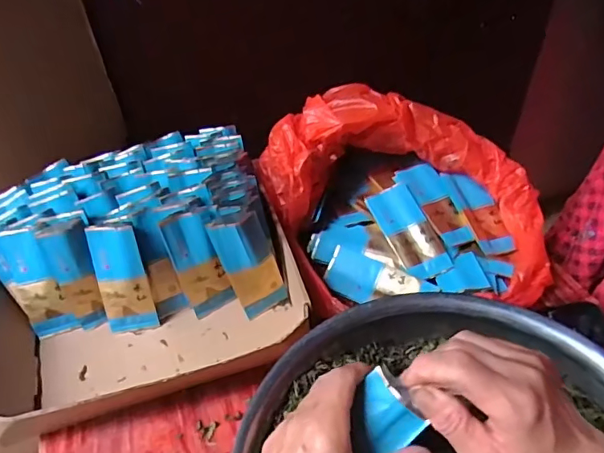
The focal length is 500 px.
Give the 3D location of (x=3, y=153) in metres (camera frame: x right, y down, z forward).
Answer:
(-0.432, -0.105, 0.718)

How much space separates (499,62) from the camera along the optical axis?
3.452 feet

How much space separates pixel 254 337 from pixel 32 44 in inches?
20.53

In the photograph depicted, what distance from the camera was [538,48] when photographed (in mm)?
986

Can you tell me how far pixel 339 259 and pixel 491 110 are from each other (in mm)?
713

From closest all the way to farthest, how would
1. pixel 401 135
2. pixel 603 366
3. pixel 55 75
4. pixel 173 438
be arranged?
pixel 603 366 → pixel 173 438 → pixel 401 135 → pixel 55 75

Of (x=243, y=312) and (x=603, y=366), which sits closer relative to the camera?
(x=603, y=366)

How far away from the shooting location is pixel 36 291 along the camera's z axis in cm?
55.3

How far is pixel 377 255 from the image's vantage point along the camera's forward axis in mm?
598

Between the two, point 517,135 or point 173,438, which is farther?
point 517,135

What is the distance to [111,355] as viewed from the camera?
54.7 cm

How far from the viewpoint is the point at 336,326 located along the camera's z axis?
0.448 metres

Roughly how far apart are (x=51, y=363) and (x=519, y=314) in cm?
48.4

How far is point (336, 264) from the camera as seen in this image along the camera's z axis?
23.48 inches

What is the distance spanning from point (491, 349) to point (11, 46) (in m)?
0.713

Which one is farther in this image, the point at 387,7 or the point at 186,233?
the point at 387,7

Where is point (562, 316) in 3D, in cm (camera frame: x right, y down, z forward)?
(28.1, 9.7, 53.5)

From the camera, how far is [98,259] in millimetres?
534

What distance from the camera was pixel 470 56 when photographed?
1087 mm

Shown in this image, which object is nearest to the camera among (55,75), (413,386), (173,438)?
(413,386)

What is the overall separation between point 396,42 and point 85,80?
0.706 m

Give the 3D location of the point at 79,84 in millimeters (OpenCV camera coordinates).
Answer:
(-339, -217, 758)

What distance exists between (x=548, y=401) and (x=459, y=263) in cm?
30.7
